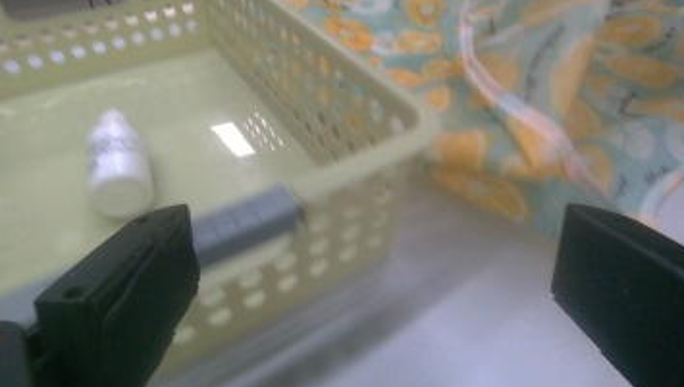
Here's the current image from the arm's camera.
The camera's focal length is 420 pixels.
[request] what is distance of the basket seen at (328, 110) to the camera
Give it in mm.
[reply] Depth: 220 mm.
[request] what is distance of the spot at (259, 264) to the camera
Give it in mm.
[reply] Depth: 151 mm.
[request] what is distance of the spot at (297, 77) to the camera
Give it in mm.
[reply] Depth: 238 mm.
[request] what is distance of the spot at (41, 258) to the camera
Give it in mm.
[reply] Depth: 199 mm.
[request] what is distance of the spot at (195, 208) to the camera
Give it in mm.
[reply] Depth: 229 mm.
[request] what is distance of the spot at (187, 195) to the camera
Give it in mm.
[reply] Depth: 237 mm.
